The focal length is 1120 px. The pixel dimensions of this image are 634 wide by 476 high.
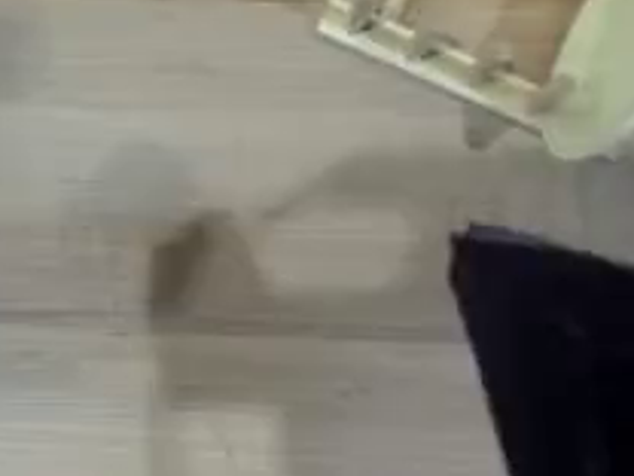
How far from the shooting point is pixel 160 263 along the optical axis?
0.451 metres

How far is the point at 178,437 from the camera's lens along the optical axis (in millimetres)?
450

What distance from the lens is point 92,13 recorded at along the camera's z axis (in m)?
0.450

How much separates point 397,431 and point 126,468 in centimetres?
10.9

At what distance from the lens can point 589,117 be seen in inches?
15.46

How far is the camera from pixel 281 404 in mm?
453

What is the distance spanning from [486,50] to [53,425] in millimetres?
232

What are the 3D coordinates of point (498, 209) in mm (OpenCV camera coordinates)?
(71, -12, 458)

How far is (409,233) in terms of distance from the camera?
1.496ft

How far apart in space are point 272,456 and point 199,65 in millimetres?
160

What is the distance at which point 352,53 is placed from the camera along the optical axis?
456 millimetres

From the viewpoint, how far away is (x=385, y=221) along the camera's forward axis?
1.495ft

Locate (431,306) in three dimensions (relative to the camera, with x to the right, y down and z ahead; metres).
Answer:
(0.044, 0.027, 0.456)

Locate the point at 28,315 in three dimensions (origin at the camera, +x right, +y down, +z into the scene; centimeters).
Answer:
(-11.8, 3.2, 44.8)

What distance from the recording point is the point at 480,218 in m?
0.457
